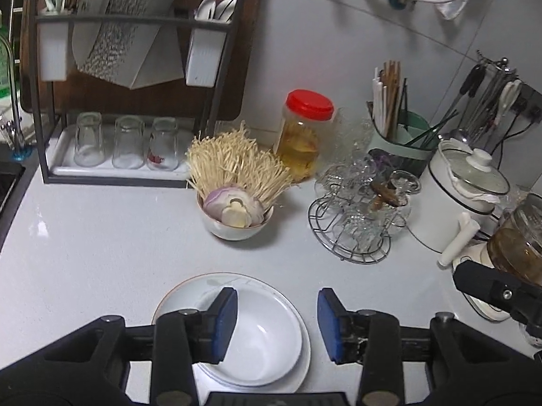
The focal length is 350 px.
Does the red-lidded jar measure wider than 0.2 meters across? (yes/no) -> No.
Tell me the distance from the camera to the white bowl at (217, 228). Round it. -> 0.50 meters.
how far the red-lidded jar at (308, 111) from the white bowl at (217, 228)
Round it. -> 0.28 meters.
